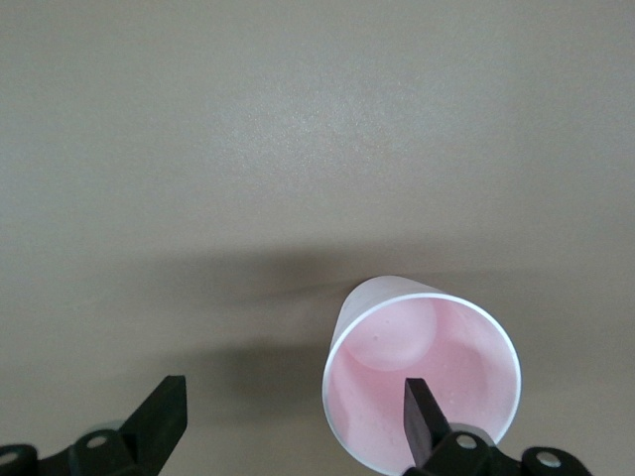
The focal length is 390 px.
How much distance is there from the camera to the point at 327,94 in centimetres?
21.1

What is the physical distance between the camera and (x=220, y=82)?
0.209m

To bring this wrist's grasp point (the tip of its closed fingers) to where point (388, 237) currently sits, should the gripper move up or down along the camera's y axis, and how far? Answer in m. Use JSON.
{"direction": "up", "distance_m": 0.065}

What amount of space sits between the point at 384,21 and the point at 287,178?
3.92 inches

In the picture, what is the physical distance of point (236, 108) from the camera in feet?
0.693

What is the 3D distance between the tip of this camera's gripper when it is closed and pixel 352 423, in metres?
0.029

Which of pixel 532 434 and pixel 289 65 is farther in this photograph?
pixel 532 434

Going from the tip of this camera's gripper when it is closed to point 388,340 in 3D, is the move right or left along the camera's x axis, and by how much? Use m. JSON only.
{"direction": "right", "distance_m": 0.050}

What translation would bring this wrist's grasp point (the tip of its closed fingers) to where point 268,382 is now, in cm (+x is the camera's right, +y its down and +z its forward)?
(-2.1, 2.2, 6.6)

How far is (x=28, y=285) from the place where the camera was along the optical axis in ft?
0.726

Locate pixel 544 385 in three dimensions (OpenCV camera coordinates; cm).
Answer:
(13.6, 8.7, 23.2)

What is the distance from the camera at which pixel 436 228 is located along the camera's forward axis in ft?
0.723

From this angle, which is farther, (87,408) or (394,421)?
(87,408)

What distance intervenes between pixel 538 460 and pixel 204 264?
7.07 inches

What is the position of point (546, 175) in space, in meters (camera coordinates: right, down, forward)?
(0.129, -0.038, 0.217)

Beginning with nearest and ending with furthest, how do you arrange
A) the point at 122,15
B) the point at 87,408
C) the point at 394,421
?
the point at 394,421
the point at 122,15
the point at 87,408

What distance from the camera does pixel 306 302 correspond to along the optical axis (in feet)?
0.737

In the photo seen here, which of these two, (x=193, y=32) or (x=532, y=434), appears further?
(x=532, y=434)

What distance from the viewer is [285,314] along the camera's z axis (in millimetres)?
225

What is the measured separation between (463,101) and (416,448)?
0.577 feet

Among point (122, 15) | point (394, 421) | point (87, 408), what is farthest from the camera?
point (87, 408)

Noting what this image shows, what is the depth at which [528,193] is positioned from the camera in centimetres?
21.8

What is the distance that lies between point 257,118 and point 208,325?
0.122 metres

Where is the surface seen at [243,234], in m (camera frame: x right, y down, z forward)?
(-0.044, -0.004, 0.219)

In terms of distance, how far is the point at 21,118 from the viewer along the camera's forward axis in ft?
0.690

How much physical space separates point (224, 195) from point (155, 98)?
2.55 inches

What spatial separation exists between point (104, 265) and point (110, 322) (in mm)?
34
